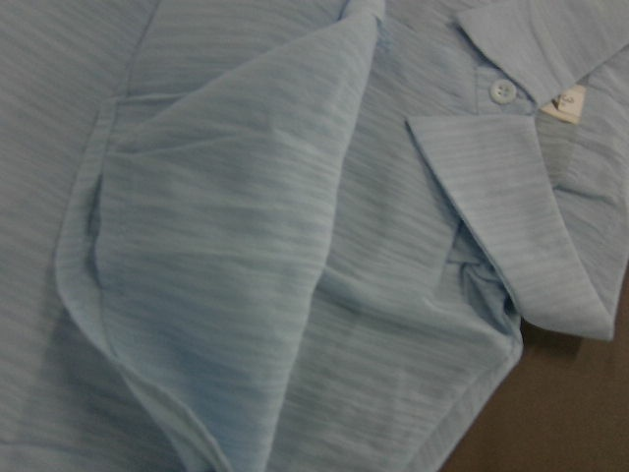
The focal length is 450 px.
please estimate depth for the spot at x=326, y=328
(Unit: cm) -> 16.9
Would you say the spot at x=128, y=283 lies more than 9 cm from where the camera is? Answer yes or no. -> Yes.
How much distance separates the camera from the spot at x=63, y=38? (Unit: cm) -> 17.5
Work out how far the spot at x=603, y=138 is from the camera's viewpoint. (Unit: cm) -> 22.3
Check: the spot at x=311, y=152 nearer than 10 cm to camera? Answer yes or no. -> No.
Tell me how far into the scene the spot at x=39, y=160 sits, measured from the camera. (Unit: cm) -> 16.1
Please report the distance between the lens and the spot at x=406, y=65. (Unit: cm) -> 20.8
